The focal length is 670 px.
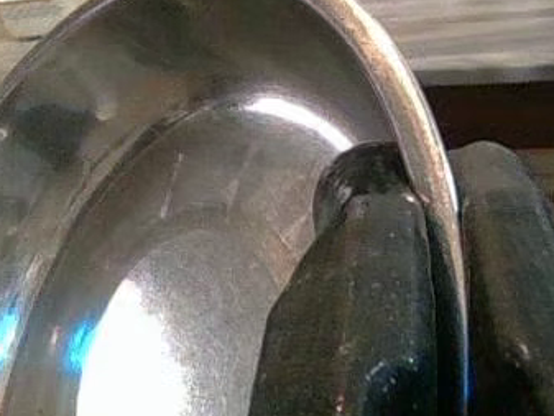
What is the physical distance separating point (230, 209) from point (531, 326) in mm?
109

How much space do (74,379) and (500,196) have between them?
14.1cm

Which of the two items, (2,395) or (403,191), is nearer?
(403,191)

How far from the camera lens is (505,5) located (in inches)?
28.14

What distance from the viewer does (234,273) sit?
6.16 inches

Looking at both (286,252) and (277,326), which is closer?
(277,326)

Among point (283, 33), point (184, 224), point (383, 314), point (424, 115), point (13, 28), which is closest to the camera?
point (383, 314)

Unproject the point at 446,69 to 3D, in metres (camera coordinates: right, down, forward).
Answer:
(0.142, -0.116, 0.542)

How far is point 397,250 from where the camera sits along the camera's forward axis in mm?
69

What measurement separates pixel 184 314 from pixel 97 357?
33 mm

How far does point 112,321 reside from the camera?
18.2 cm

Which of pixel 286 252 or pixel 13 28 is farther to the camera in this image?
pixel 13 28

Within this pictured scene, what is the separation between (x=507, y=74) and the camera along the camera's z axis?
1.743 feet

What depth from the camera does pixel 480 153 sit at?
89 mm

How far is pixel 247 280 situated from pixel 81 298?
0.195 feet

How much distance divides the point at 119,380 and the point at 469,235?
0.403 ft

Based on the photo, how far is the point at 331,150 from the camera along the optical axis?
0.464ft

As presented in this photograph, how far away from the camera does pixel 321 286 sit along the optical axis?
0.069 m

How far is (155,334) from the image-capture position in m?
0.170

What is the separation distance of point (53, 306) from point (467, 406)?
14.9cm

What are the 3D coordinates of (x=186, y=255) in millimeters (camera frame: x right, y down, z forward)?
(-21, 11, 170)

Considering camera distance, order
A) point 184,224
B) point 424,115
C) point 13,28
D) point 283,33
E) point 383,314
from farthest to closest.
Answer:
point 13,28, point 184,224, point 283,33, point 424,115, point 383,314

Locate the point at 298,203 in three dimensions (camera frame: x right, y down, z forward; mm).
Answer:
(5, -1, 147)
